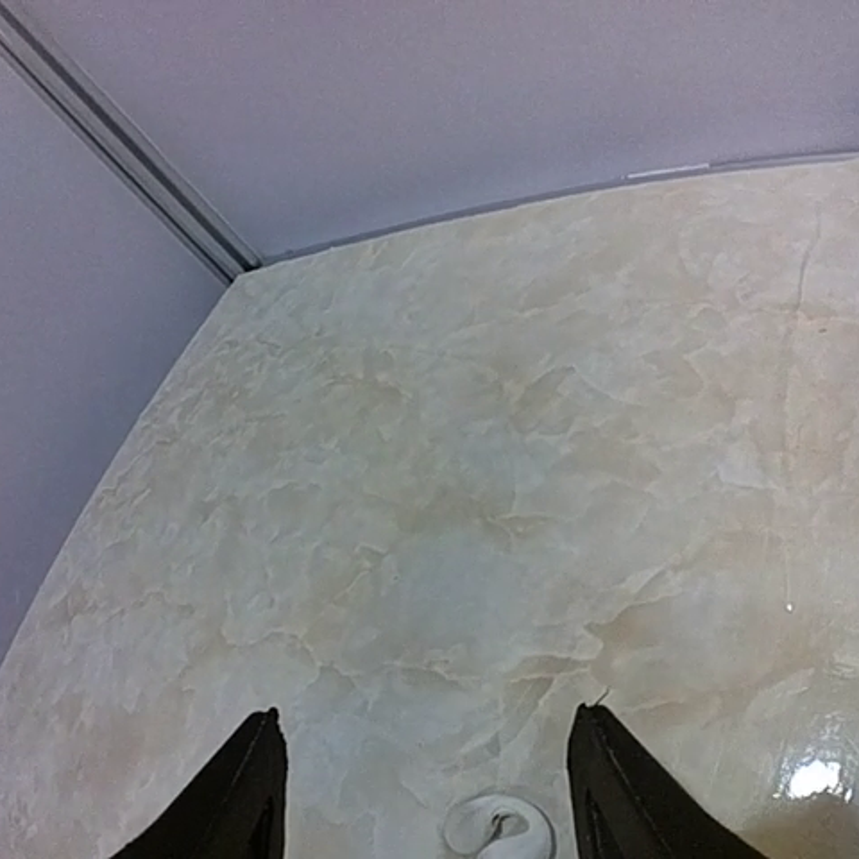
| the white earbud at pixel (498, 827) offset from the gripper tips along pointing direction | 0.015 metres. |
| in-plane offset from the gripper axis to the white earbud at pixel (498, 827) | Right 0.019 metres, down 0.062 metres. |
